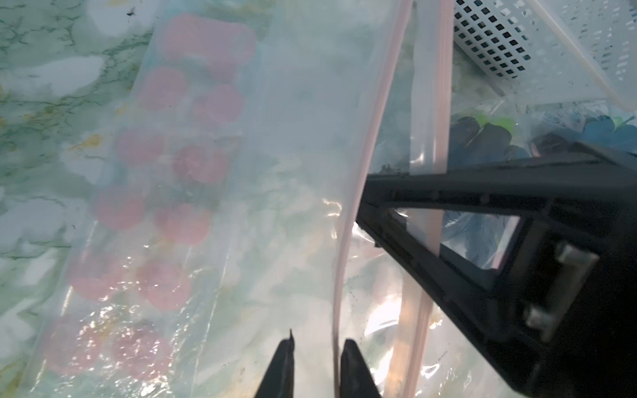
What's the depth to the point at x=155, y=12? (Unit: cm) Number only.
22.6
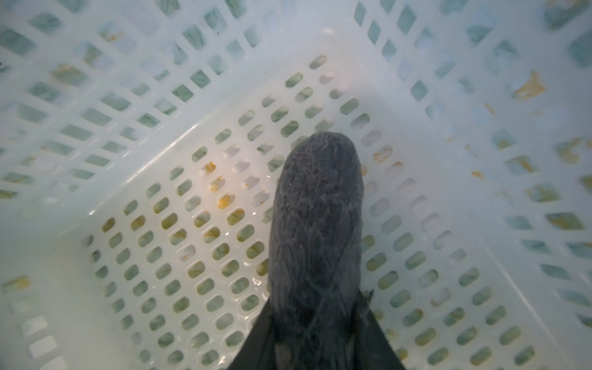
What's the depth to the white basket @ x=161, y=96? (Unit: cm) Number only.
9.3
